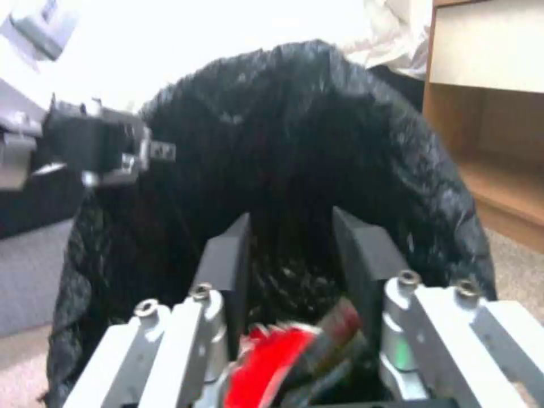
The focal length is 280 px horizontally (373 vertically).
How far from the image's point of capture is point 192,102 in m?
0.24

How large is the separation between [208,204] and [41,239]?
19.46 inches

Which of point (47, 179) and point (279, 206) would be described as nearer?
point (279, 206)

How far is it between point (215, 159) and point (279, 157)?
60 mm

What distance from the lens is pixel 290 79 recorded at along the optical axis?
0.771ft

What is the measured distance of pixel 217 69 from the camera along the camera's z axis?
0.23 metres

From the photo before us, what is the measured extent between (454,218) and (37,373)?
709 millimetres

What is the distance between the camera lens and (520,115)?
0.87m

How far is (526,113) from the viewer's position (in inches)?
33.60

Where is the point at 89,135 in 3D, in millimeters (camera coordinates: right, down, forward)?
(-111, -30, 168)

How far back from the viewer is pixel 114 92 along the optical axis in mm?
501

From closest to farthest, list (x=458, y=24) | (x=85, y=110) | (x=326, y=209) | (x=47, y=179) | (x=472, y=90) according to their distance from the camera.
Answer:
1. (x=85, y=110)
2. (x=326, y=209)
3. (x=47, y=179)
4. (x=458, y=24)
5. (x=472, y=90)

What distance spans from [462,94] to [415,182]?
90.1cm

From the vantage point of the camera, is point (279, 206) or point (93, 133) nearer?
point (93, 133)

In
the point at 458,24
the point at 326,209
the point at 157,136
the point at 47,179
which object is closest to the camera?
the point at 157,136

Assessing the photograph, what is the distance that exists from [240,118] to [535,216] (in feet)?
2.52

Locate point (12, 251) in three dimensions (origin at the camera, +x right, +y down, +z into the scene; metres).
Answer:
(-0.516, 0.076, 0.550)

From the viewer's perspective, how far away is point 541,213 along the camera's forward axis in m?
0.65

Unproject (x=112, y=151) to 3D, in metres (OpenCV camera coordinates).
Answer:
(-0.106, -0.024, 0.183)

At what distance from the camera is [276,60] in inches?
9.08

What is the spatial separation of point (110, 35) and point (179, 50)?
0.12 meters

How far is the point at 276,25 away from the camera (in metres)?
0.60

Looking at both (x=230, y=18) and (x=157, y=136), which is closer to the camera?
(x=157, y=136)
